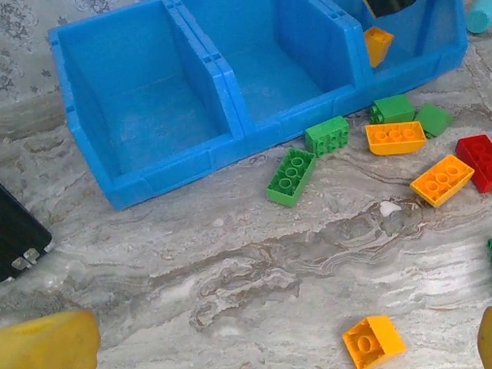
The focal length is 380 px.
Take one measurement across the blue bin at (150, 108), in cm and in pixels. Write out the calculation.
True size: about 45.3 cm
Edge pixels: (68, 124), (461, 6)
Apparent size = sqrt((461 - 68)^2 + (124 - 6)^2) = 410 px
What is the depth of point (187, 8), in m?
0.51
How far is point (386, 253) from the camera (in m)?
0.37
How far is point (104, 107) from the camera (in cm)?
52.5
